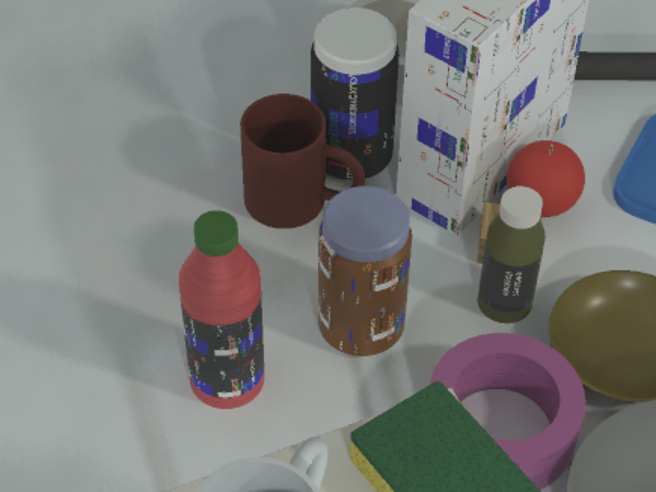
Depth of the box at (492, 62) from the viewer, in mm? 1109 mm.
What's the extra depth of pixel (650, 139) beyond pixel (486, 82), in mm? 186 mm.
farther from camera: pixel (518, 353) or pixel (593, 0)? Pixel (593, 0).
Is the bowl at (632, 335) more than 2000 mm from where the picture was taken? True or false? False.
What's the distance to pixel (181, 292) from the camera position, in mm? 1042 mm.
Say the depth of pixel (371, 293). Give it in mm. 1092 mm.
